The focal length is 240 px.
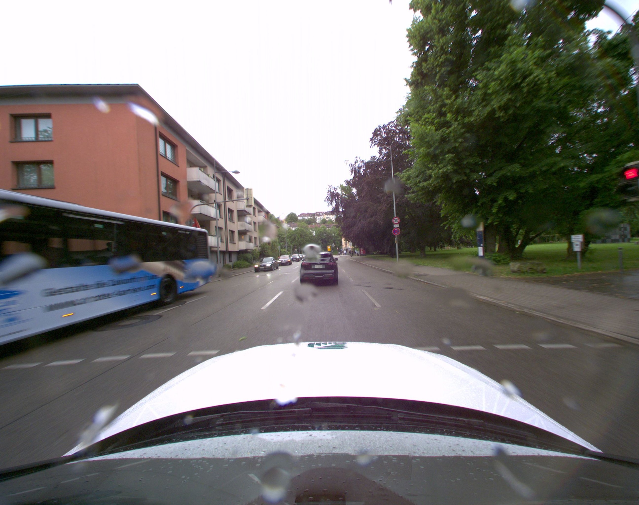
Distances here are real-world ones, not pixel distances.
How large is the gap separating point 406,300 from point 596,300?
459 cm

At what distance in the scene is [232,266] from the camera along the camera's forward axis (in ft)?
104

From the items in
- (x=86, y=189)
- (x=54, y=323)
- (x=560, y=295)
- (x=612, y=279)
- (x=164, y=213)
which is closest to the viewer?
(x=54, y=323)

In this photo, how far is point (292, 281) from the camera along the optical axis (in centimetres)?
1295

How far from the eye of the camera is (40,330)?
4577mm

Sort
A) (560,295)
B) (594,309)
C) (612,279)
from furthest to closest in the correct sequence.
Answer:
(612,279)
(560,295)
(594,309)

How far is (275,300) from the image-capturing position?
7.71 m

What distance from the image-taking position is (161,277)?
8.06m

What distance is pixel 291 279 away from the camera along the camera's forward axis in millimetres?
14268

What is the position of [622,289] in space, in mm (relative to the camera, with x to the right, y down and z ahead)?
(8523, 1090, 6836)

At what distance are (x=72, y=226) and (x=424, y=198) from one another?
54.0 feet

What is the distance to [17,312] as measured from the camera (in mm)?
4279

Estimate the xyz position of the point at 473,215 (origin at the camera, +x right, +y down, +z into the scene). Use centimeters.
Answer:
(935, -217, 1495)

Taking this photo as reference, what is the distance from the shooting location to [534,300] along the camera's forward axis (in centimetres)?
643

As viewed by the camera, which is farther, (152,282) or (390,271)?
(390,271)

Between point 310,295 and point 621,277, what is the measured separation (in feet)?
36.3

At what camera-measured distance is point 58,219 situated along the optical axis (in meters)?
5.19

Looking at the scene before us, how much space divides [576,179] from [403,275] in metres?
9.67

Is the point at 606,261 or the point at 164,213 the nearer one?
the point at 606,261

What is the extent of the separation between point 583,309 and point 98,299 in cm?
1147

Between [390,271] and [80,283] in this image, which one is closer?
[80,283]

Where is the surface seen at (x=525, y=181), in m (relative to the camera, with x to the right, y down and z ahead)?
(11.00, -3.77, 13.07)

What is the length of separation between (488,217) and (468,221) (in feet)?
3.64
